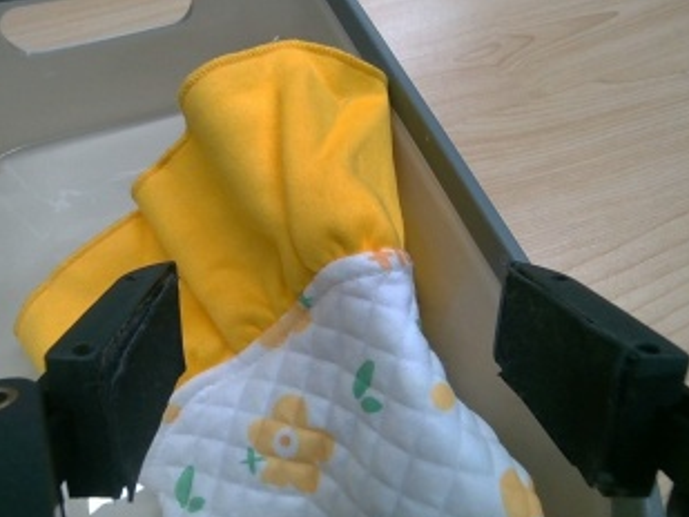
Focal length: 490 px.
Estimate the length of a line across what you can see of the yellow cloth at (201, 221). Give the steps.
Actual size ~ 16.2 cm
Endpoints: (21, 338), (386, 102)
Apparent size = sqrt((386 - 21)**2 + (338 - 102)**2) = 435 px
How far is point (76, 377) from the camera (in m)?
0.066
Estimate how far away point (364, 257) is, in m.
0.131
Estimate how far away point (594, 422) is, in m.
0.074
